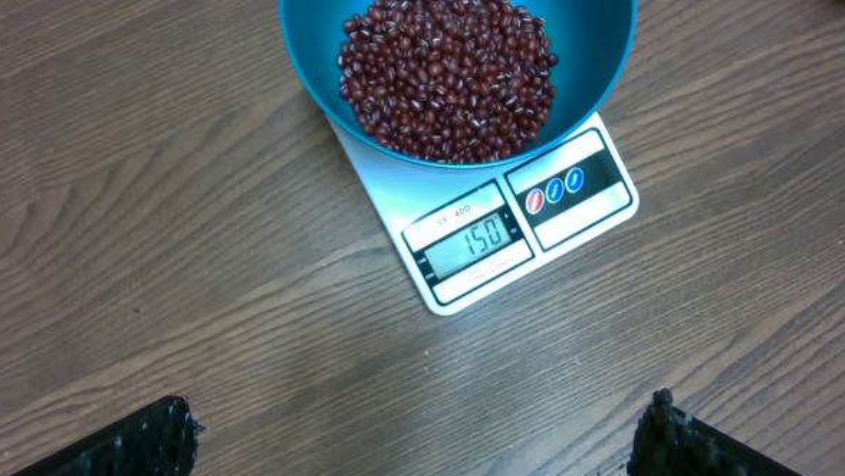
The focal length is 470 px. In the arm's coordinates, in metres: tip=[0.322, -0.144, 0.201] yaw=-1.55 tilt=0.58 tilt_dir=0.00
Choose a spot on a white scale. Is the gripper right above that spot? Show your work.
White scale: at (483, 223)
Where the gripper would land: (416, 352)
Error right in the image ~ 0.041 m
Error up in the image ~ 0.080 m
Image right, in the arm's axes = (cos(yaw), sin(yaw)) = (cos(-1.55), sin(-1.55)) = (0.021, -1.000)
Image up, in the arm's axes = (-sin(yaw), cos(yaw)) = (1.000, 0.021)
Move = error right * image right + error up * image up = 0.041 * (0.021, -1.000) + 0.080 * (1.000, 0.021) = (0.081, -0.039) m
Target = tip + move = (0.322, -0.144) + (0.081, -0.039) = (0.403, -0.183) m
Distance to move = sqrt(0.081**2 + (-0.039)**2) = 0.090 m
Lined up (within 0.02 m)? 0.090 >= 0.02, so no
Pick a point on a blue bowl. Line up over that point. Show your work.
Blue bowl: at (588, 23)
Where the gripper would land: (416, 352)
Error right in the image ~ 0.091 m
Error up in the image ~ 0.180 m
Image right, in the arm's axes = (cos(yaw), sin(yaw)) = (cos(-1.55), sin(-1.55)) = (0.021, -1.000)
Image up, in the arm's axes = (-sin(yaw), cos(yaw)) = (1.000, 0.021)
Move = error right * image right + error up * image up = 0.091 * (0.021, -1.000) + 0.180 * (1.000, 0.021) = (0.182, -0.087) m
Target = tip + move = (0.322, -0.144) + (0.182, -0.087) = (0.504, -0.231) m
Distance to move = sqrt(0.182**2 + (-0.087)**2) = 0.202 m
Lined up already (within 0.02 m)? 0.202 >= 0.02, so no
